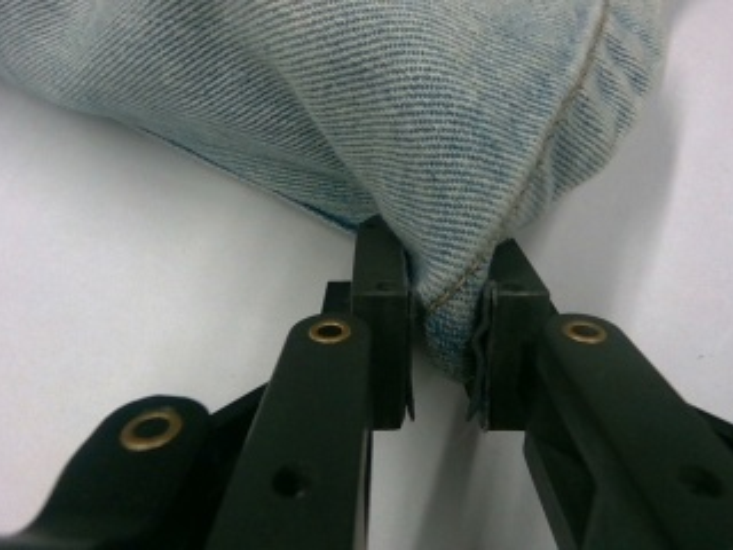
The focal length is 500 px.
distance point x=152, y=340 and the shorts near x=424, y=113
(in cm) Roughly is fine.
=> 8
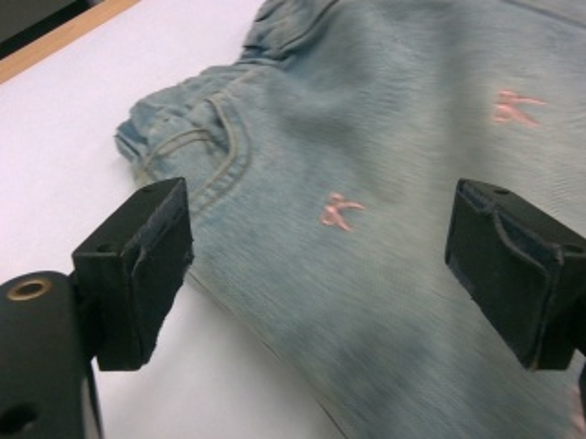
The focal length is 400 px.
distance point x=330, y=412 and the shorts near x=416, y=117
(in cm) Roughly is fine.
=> 15
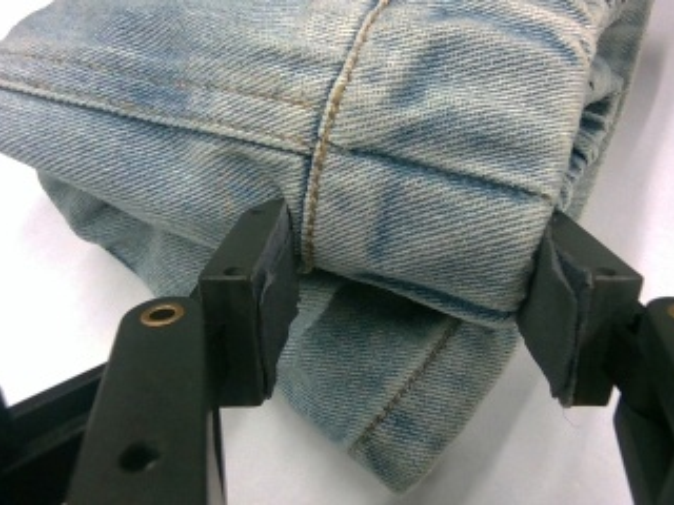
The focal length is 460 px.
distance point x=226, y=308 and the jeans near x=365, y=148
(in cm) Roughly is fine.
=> 4
